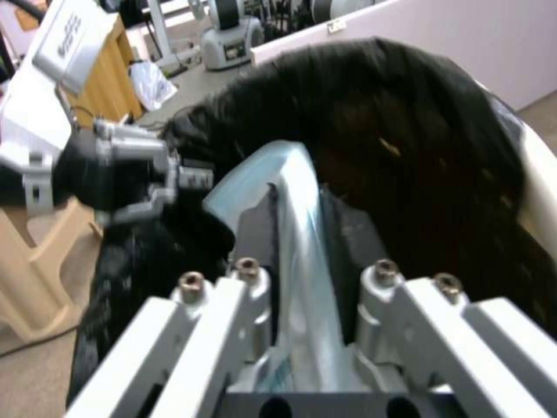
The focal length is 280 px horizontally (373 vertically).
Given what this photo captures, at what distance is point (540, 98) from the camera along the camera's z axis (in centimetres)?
105.6

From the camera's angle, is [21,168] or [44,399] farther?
[44,399]

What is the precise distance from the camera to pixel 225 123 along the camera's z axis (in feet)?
0.74

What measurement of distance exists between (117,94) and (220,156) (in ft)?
6.60

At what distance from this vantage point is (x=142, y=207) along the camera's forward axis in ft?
0.67

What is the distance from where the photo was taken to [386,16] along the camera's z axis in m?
0.70

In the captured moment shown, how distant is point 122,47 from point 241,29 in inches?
33.95

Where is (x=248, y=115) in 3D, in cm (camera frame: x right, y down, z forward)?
(-2.4, -5.6, 22.3)

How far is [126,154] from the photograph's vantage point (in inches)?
7.41

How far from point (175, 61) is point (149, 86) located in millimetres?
834

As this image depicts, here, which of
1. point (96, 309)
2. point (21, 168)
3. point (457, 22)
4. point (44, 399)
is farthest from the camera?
point (457, 22)

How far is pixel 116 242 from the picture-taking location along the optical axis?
21.3cm

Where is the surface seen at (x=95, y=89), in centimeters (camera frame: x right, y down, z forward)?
(-120.5, -59.1, 183.0)

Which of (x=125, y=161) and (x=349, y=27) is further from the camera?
(x=349, y=27)

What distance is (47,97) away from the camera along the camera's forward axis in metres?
0.18

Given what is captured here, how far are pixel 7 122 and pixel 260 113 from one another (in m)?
0.15

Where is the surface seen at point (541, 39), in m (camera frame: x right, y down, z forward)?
(0.883, -0.431, 0.945)

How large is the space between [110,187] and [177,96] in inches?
83.44

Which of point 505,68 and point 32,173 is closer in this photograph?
point 32,173

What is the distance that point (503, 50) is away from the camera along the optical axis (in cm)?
89.8

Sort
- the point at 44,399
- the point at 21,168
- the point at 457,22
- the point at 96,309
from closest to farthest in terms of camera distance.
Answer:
1. the point at 21,168
2. the point at 96,309
3. the point at 44,399
4. the point at 457,22

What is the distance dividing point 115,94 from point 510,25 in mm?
2074

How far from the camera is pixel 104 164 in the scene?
178mm
